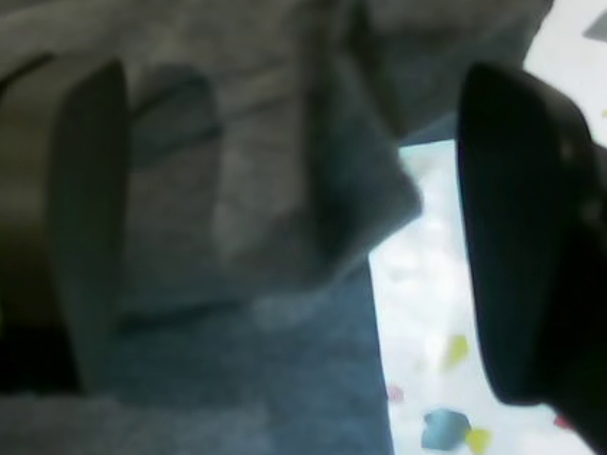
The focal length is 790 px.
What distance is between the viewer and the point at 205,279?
18.0 centimetres

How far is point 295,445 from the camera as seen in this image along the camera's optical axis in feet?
0.69

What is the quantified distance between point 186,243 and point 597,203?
10.6cm

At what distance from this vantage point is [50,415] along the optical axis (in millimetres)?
210

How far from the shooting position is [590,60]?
0.571 ft

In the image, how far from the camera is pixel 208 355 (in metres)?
0.20

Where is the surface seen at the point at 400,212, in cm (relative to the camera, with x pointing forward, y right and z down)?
(18.4, 2.2, -0.4)

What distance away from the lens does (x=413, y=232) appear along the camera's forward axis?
191mm

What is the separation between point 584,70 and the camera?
0.17m

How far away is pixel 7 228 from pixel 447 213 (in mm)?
125

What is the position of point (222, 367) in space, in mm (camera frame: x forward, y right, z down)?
(203, -21, 35)

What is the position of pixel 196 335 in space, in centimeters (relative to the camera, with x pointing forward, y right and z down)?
(19.9, -2.7, 2.7)

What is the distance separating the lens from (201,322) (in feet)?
0.65

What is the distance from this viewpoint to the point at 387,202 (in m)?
0.18
